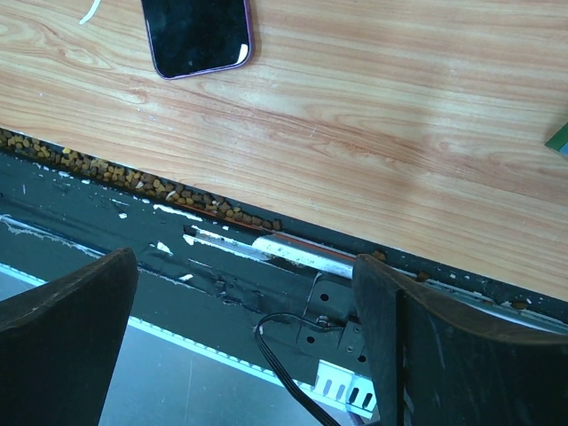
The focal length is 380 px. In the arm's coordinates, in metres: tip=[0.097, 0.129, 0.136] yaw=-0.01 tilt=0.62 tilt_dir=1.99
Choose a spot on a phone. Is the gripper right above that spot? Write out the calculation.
Phone: at (197, 28)
Where the gripper would land: (302, 181)
Error right in the picture ≈ -0.068 m
Error up in the picture ≈ 0.098 m
Picture right, in the arm's axes = (cos(yaw), sin(yaw)) = (cos(-0.01), sin(-0.01)) = (1.000, -0.010)
Picture up, in the arm's axes = (-sin(yaw), cos(yaw)) = (0.010, 1.000)
Move = error right × picture right + error up × picture up = -0.068 × (1.000, -0.010) + 0.098 × (0.010, 1.000) = (-0.067, 0.099) m
Goal = tip + move = (0.097, 0.129) + (-0.067, 0.099) = (0.030, 0.228) m
Length of the move = √((-0.067)² + 0.099²) = 0.120 m
Lined up (within 0.02 m)? 0.120 ≥ 0.02, so no
